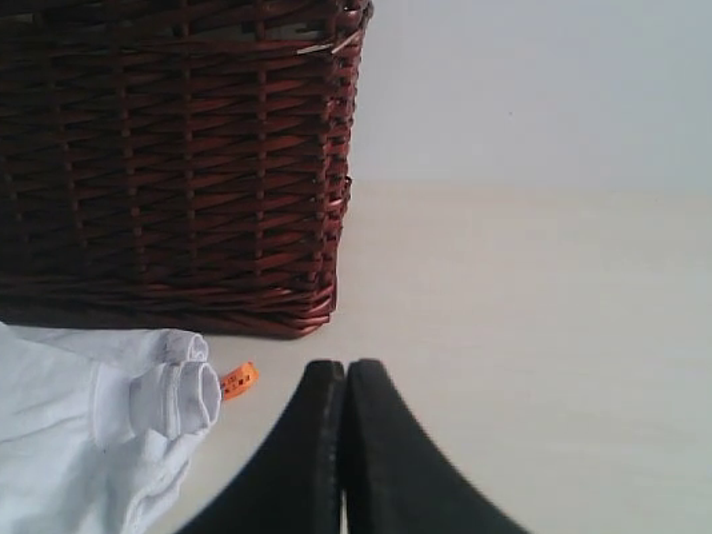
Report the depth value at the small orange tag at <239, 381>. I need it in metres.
Looks like 0.407 m.
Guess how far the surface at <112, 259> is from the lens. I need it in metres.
Maybe 0.425 m.
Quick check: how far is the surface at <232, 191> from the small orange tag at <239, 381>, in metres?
About 0.116 m.
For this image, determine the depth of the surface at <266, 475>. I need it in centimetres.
It's about 8.0 cm away.
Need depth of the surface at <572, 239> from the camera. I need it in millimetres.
That's 585 mm.
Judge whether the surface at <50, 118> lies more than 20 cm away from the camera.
yes
